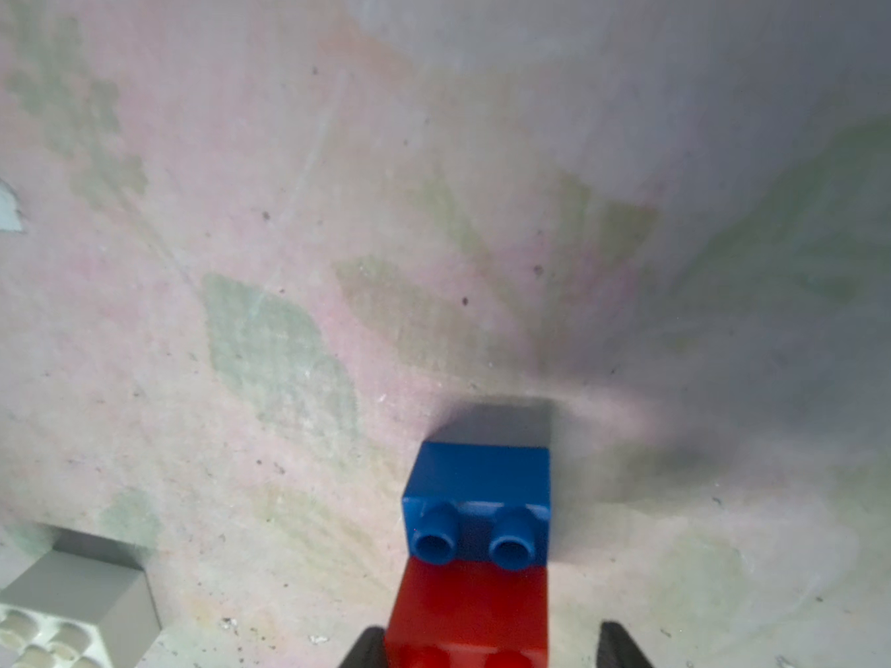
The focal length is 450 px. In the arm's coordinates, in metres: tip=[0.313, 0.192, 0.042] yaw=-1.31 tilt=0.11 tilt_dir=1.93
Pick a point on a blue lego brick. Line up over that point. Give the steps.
Blue lego brick: pixel (478, 492)
Spot straight below the gripper: (481, 637)
Gap right in the image ≈ -0.002 m
Gap up in the image ≈ 0.026 m
Image right, in the arm's axes = (cos(yaw), sin(yaw)) = (cos(-1.31), sin(-1.31)) = (0.258, -0.966)
Image up, in the arm's axes = (-sin(yaw), cos(yaw)) = (0.966, 0.258)
Move = gap right * image right + gap up * image up = -0.002 * (0.258, -0.966) + 0.026 * (0.966, 0.258) = (0.025, 0.009) m
Goal = tip + move = (0.313, 0.192) + (0.025, 0.009) = (0.338, 0.201) m
Distance to move = sqrt(0.025^2 + 0.009^2) = 0.027 m
Already lined up (within 0.02 m)? 0.027 >= 0.02, so no
